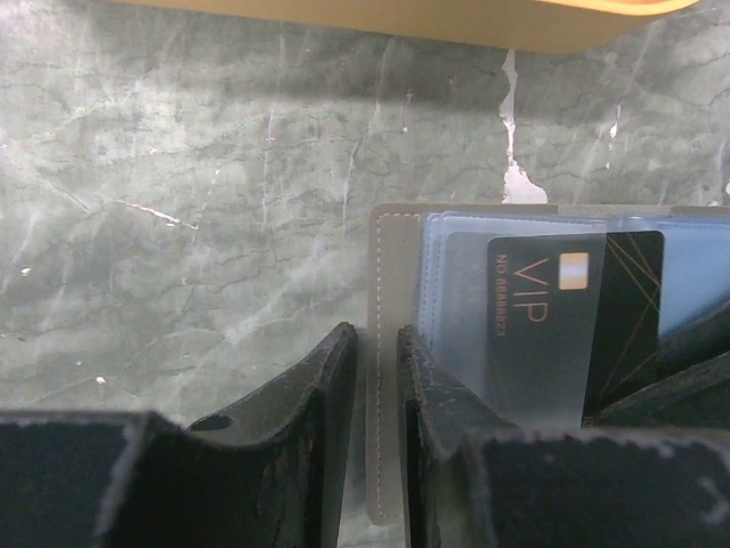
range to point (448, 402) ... 0.086 m
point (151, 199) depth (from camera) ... 0.140 m
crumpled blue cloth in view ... No
